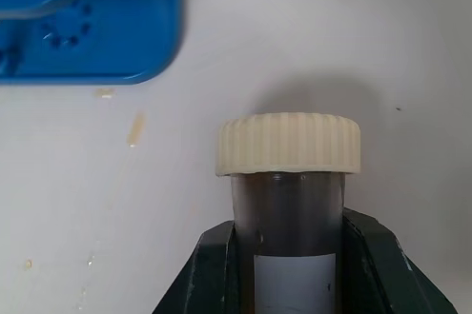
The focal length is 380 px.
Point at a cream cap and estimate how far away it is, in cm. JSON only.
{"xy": [288, 148], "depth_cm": 7.6}
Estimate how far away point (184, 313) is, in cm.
6.5
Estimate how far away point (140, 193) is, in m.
0.112
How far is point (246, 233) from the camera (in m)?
0.083
